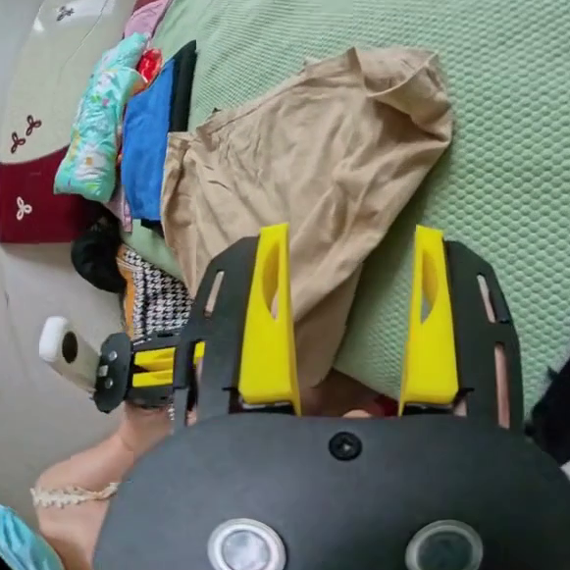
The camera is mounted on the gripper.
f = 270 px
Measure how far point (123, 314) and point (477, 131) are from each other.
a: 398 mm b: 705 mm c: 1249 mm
c
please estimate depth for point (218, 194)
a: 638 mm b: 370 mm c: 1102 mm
b
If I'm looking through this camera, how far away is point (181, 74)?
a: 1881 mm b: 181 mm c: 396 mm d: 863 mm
c
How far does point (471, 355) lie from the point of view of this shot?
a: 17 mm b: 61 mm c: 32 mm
b
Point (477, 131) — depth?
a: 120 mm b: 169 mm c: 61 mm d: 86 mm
a
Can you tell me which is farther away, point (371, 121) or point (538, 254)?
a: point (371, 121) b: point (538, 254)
a
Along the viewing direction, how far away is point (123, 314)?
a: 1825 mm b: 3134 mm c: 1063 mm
c
